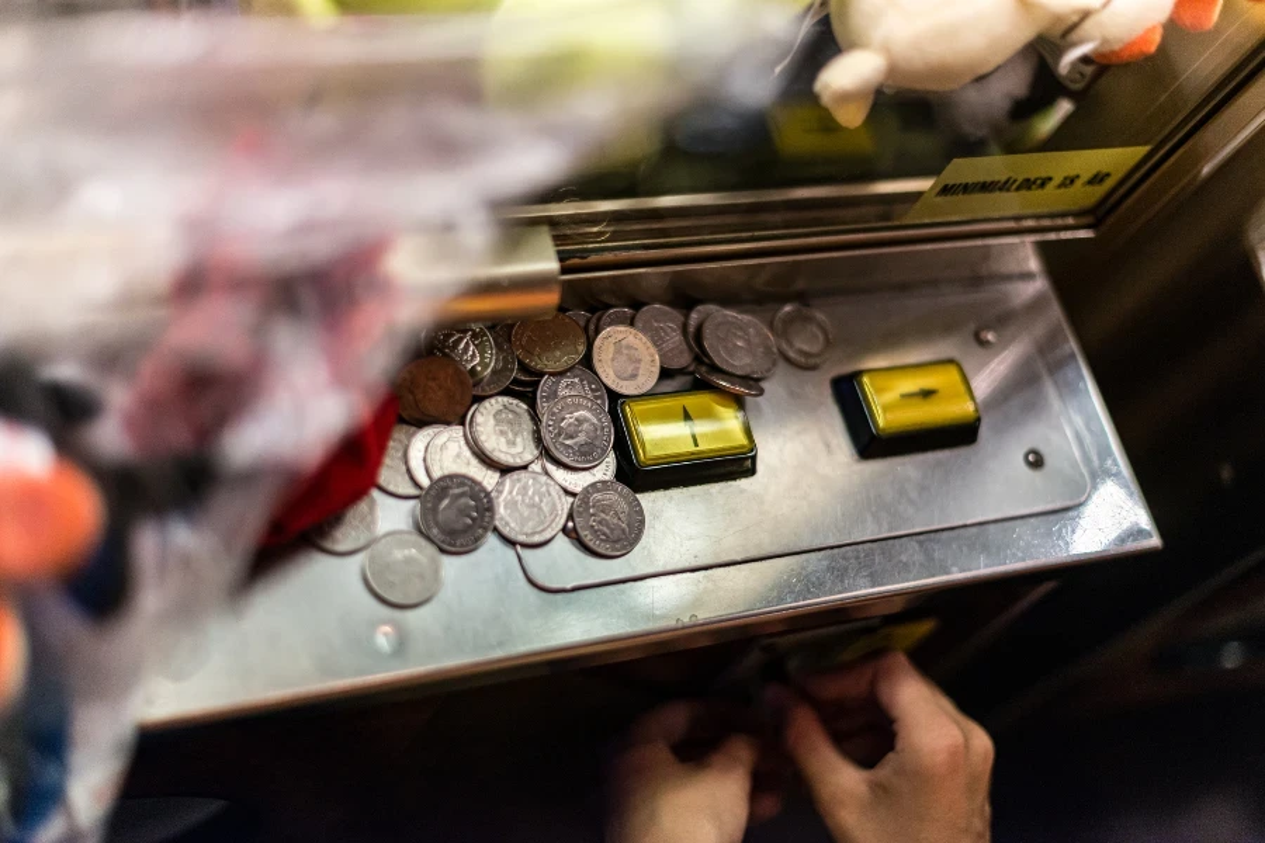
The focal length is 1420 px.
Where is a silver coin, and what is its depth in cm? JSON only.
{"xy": [404, 569], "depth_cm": 43.7}
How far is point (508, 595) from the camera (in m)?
0.444
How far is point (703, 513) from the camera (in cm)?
47.3
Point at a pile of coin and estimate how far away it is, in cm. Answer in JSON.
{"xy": [546, 430], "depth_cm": 46.5}
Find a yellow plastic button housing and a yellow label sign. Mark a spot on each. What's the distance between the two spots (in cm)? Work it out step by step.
Yellow plastic button housing: at (685, 439), depth ~ 47.1 cm
Yellow label sign: at (1026, 183), depth ~ 50.9 cm
Offset in the image plane ~ 15.4 cm
Depth offset = 50.9 - 47.1 = 3.8 cm
Straight-line distance = sqrt(offset in the image plane**2 + depth offset**2) = sqrt(15.4**2 + 3.8**2) = 15.9 cm
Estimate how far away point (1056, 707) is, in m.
0.680
